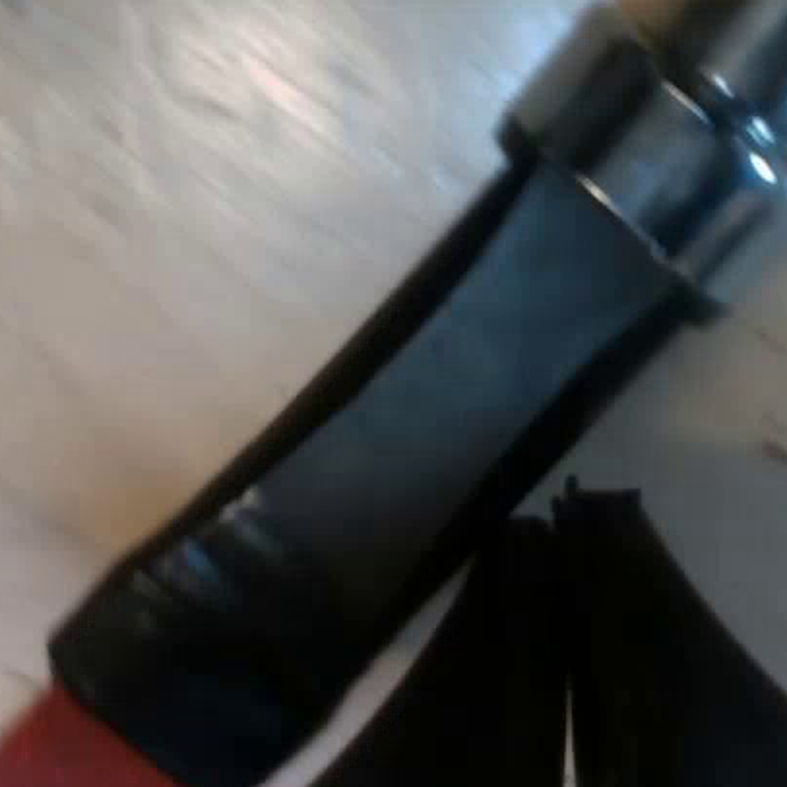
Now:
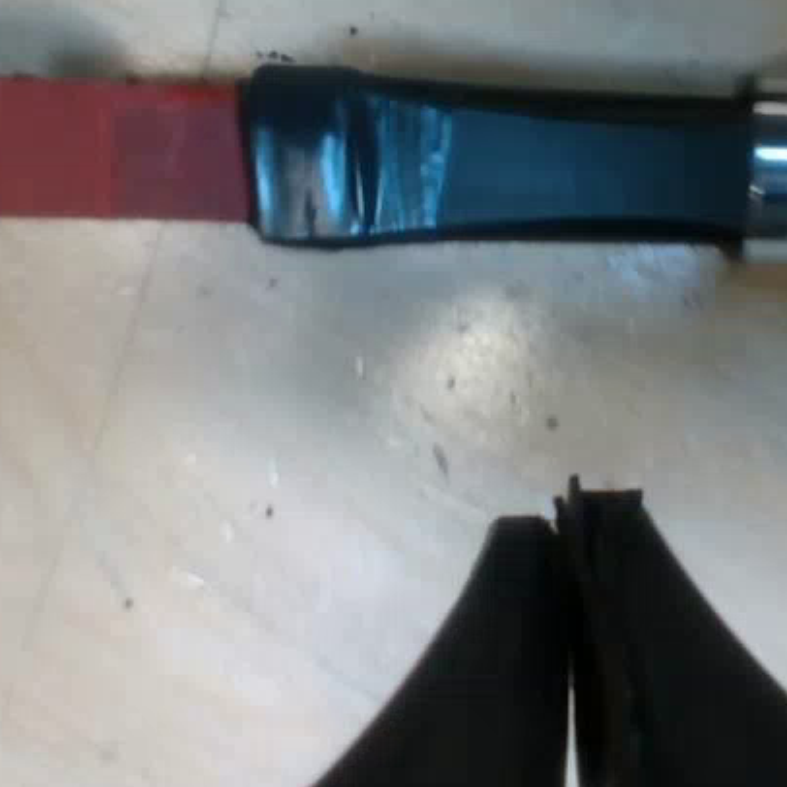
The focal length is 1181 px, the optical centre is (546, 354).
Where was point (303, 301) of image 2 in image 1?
out of view
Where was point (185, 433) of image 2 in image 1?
out of view
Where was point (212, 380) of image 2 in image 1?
out of view
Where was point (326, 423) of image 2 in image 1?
out of view
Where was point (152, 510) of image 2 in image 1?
out of view
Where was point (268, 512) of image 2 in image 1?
out of view
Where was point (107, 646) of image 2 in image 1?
out of view
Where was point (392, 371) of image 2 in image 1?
out of view
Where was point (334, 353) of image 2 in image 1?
out of view
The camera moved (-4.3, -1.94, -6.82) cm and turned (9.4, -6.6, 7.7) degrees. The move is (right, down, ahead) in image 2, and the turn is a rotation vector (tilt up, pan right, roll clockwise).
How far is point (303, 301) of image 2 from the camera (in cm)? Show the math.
Match in image 1: out of view, so can't triangulate
Depth by eye ≈ 20.1 cm
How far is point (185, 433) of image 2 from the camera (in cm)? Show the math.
Match in image 1: out of view, so can't triangulate
Depth by eye ≈ 21.2 cm
